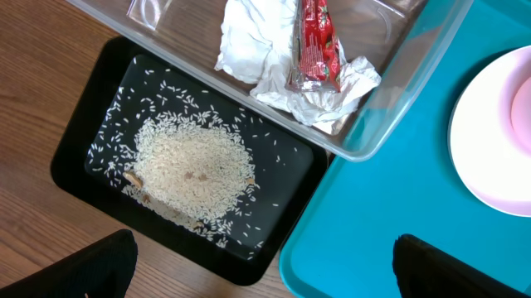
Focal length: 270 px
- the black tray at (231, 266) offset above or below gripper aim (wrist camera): Down 0.203 metres.
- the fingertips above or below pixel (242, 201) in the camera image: Below.
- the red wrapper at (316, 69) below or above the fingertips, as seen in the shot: Above.
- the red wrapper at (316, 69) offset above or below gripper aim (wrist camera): Up 0.028 metres.
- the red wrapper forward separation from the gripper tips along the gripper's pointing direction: 0.194 metres.
